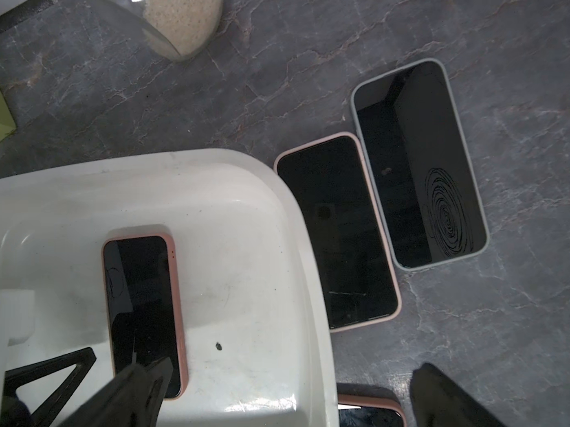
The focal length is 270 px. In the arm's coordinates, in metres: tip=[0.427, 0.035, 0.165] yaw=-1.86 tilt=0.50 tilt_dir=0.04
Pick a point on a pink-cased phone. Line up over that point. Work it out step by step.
Pink-cased phone: pixel (165, 235)
Spot straight below the gripper: (304, 310)
Offset right in the image ≈ -0.141 m
Offset up in the image ≈ 0.038 m
Image right, in the arm's axes = (cos(yaw), sin(yaw)) = (cos(-1.86), sin(-1.86)) = (-0.285, -0.958)
Image up, in the arm's axes = (-sin(yaw), cos(yaw)) = (0.958, -0.285)
Move = offset right × image right + offset up × image up = -0.141 × (-0.285, -0.958) + 0.038 × (0.958, -0.285) = (0.077, 0.124) m
Goal = tip + move = (0.427, 0.035) + (0.077, 0.124) = (0.504, 0.159) m
Length of the move = √(0.077² + 0.124²) = 0.146 m
Lined up already (within 0.02 m)? 0.146 ≥ 0.02, so no
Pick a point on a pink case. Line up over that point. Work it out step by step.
Pink case: pixel (344, 134)
Spot straight below the gripper: (304, 310)
Offset right in the image ≈ 0.027 m
Offset up in the image ≈ 0.121 m
Image right, in the arm's axes = (cos(yaw), sin(yaw)) = (cos(-1.86), sin(-1.86)) = (-0.285, -0.958)
Image up, in the arm's axes = (-sin(yaw), cos(yaw)) = (0.958, -0.285)
Move = offset right × image right + offset up × image up = 0.027 × (-0.285, -0.958) + 0.121 × (0.958, -0.285) = (0.108, -0.060) m
Goal = tip + move = (0.427, 0.035) + (0.108, -0.060) = (0.535, -0.025) m
Length of the move = √(0.108² + (-0.060)²) = 0.124 m
Lined up already (within 0.02 m)? 0.124 ≥ 0.02, so no
